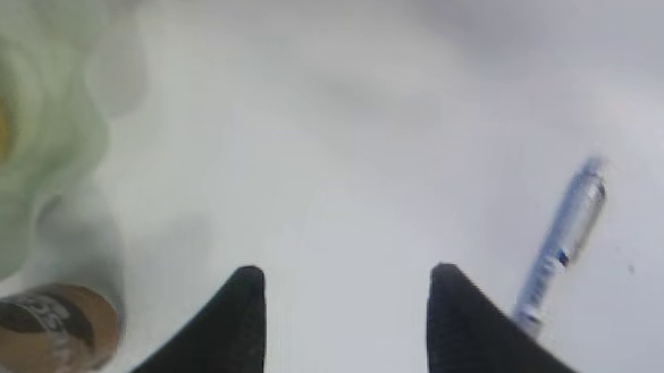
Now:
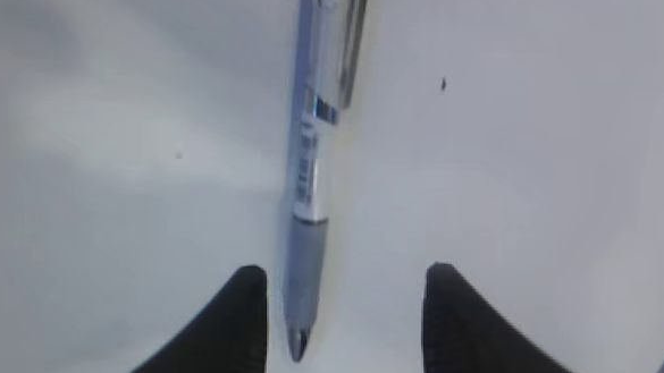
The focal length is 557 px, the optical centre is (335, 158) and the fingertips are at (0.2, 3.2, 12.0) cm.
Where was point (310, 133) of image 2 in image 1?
[549, 267]
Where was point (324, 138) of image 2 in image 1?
[557, 273]
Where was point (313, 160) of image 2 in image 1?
[547, 283]
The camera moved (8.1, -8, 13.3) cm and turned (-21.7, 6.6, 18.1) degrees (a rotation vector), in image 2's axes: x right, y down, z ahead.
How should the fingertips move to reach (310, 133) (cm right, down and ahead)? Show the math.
Same point in image 1: (549, 267)
Lens distortion: small
Without the rotation = (549, 267) rotated by (21.7, -6.6, -18.1) degrees = (471, -5)
Disparity in x = 471 - 310 = 161 px
Pixels from centre = 471 - 335 = 136 px
Depth = (focal length · move right - pixels from centre · move ahead) / disparity = (557 · 8.1 - 136 · 13.3) / 161 = (4511.7 - 1808.8) / 161 = 2702.9 / 161 = 16.8 cm
Right of the camera = (x - centre x) · depth / focal length = (310 - 335) · 16.8 / 557 = -0.8 cm
Down from the camera = (y - centre y) · depth / focal length = (133 - 158) · 16.8 / 557 = -0.8 cm
From the fingertips = (right, down, depth) - fingertips = (-0.8, -0.8, 16.8) - (0.2, 3.2, 12.0) = (-1.0, -4.0, 4.8) cm
Between the fingers? no
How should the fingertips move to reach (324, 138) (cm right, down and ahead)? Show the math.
Same point in image 1: (557, 273)
Lens distortion: small
Without the rotation = (557, 273) rotated by (21.7, -6.6, -18.1) degrees = (480, -1)
Disparity in x = 480 - 324 = 156 px
Pixels from centre = 480 - 335 = 145 px
Depth = (focal length · move right - pixels from centre · move ahead) / disparity = (557 · 8.1 - 145 · 13.3) / 156 = (4511.7 - 1928.5) / 156 = 2583.2 / 156 = 16.6 cm
Right of the camera = (x - centre x) · depth / focal length = (324 - 335) · 16.6 / 557 = -0.3 cm
Down from the camera = (y - centre y) · depth / focal length = (138 - 158) · 16.6 / 557 = -0.6 cm
From the fingertips = (right, down, depth) - fingertips = (-0.3, -0.6, 16.6) - (0.2, 3.2, 12.0) = (-0.5, -3.8, 4.6) cm
Between the fingers? no
